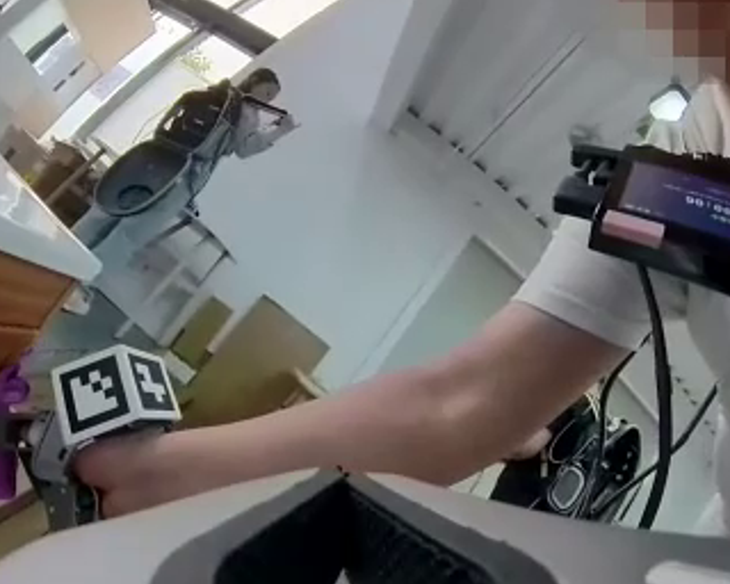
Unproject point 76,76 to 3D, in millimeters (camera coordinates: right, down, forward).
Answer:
(-2497, -1940, 2153)

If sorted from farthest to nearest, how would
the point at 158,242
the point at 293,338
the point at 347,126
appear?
the point at 347,126 → the point at 293,338 → the point at 158,242

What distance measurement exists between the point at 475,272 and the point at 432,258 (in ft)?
1.451

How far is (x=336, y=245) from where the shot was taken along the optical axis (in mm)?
2658

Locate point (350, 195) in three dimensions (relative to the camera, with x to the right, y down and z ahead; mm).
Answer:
(-116, -793, 2742)

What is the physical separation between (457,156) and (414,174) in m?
0.436

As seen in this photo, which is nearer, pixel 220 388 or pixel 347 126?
pixel 220 388

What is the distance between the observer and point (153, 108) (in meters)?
2.736

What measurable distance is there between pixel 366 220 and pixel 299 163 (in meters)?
0.721

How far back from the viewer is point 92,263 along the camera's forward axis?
328 mm

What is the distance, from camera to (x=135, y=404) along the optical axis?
0.707ft

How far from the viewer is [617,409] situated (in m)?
3.193

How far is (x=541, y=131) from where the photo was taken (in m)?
2.189

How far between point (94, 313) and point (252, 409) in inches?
48.35

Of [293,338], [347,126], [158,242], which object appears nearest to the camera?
[158,242]

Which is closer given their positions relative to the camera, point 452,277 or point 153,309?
point 153,309

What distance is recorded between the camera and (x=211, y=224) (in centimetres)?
245.8

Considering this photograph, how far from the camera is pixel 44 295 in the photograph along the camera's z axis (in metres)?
0.280

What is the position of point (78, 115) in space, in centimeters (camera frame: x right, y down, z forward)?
(-280.0, -179.4, 255.0)

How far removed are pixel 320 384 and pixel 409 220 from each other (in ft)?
4.938

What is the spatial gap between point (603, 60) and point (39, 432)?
249.7 cm

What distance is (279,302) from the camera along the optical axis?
2499 millimetres

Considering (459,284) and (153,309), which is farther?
(459,284)
